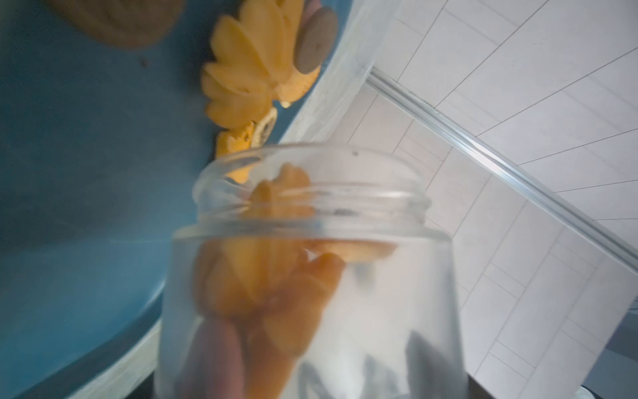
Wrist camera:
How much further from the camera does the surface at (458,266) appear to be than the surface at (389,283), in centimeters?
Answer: Estimated 54.6 cm.
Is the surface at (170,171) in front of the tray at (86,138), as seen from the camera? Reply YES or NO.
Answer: NO.
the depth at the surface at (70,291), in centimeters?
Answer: About 8.5 cm from the camera.
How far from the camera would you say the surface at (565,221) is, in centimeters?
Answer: Around 61.3 cm.
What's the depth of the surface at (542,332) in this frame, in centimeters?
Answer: About 60.6 cm.
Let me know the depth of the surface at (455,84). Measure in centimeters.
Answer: That's 49.9 cm.
